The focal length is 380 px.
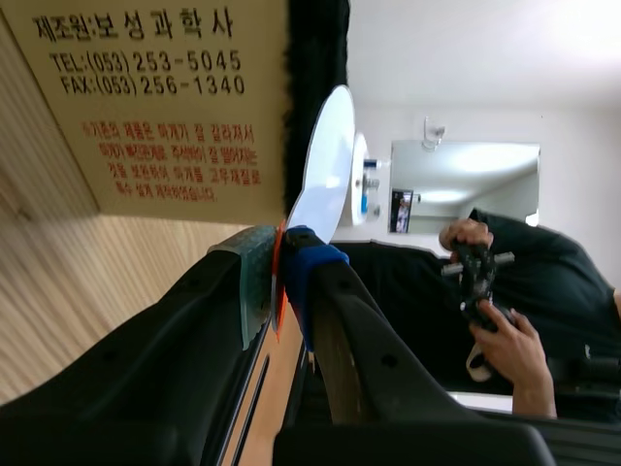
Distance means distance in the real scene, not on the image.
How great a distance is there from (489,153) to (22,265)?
8.155ft

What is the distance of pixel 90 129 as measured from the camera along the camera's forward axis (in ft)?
0.496

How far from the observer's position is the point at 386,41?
1.649 m

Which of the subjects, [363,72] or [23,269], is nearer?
[23,269]

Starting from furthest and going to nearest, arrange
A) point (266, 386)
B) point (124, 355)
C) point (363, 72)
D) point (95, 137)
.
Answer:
point (363, 72), point (266, 386), point (95, 137), point (124, 355)

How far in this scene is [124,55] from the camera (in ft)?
0.422

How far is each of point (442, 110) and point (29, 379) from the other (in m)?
2.424

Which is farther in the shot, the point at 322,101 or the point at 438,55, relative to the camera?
the point at 438,55

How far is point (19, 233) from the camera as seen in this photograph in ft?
0.465

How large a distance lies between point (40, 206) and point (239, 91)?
94 mm

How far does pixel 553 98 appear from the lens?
1.973 m

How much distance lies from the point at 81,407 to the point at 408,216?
2681 millimetres

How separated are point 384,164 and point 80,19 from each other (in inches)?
93.12

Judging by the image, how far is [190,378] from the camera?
0.075 m

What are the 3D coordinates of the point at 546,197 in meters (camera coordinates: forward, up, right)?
(2.142, 0.189, 1.312)

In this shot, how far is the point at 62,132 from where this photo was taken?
156 mm

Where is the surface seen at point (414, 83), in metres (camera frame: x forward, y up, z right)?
(1.995, 0.779, 0.519)

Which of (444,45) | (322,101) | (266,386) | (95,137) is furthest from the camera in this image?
(444,45)

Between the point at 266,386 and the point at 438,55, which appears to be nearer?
the point at 266,386

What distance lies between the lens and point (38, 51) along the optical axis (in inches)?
5.29

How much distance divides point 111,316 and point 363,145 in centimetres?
212.7

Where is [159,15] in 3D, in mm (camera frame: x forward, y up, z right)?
(118, 68, -49)

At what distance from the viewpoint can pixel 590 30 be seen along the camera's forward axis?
4.639 feet
